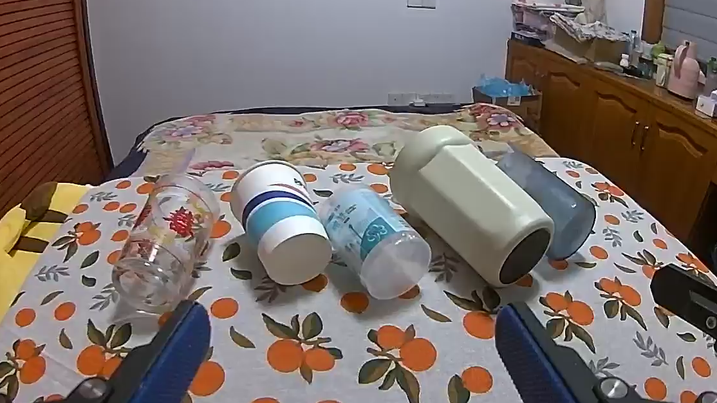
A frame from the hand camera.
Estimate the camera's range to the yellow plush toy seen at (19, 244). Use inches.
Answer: 17.3 in.
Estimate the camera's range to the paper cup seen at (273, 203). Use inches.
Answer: 11.3 in.
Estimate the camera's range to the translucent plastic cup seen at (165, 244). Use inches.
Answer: 9.9 in.
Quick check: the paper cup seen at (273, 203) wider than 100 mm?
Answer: Nope.
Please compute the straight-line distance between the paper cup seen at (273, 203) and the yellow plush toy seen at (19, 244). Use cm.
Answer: 48.0 cm.
